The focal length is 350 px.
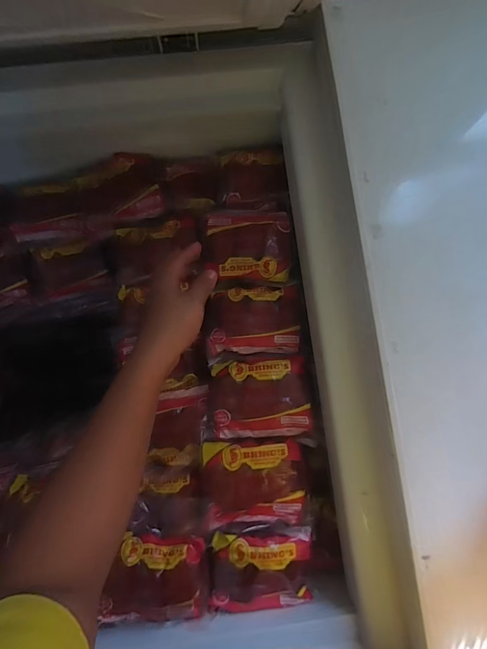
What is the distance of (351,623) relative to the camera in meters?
0.392

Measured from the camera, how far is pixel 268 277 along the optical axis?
476 mm

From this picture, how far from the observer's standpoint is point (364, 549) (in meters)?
0.385

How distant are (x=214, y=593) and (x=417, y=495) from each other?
0.270 metres

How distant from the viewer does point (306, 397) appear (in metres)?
0.449

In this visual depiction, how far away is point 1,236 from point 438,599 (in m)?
0.703

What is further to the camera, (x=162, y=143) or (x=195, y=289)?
(x=162, y=143)

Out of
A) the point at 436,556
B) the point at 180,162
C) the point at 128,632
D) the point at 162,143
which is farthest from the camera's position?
the point at 162,143

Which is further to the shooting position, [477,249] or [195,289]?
[477,249]

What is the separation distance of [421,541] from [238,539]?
196 millimetres

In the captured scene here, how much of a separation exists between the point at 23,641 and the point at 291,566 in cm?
28.9

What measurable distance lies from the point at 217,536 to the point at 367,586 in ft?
0.560

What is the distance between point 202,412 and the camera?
0.468 meters

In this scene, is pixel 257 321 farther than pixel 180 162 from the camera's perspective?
No

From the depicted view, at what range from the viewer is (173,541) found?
1.365 ft

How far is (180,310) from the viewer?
1.135 feet

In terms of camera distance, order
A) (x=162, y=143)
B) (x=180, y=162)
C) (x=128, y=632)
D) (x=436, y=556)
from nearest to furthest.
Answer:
(x=436, y=556) → (x=128, y=632) → (x=180, y=162) → (x=162, y=143)

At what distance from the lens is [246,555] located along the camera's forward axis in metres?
0.404

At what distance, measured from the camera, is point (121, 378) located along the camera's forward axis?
32.1 centimetres

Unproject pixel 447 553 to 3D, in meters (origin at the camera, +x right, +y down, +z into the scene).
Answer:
(0.193, 0.217, 0.335)

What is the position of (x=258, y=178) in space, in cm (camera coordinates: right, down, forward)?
(2.2, -21.1, 51.1)

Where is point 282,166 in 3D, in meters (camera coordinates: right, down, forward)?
(0.055, -0.224, 0.503)

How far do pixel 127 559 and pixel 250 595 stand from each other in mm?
146
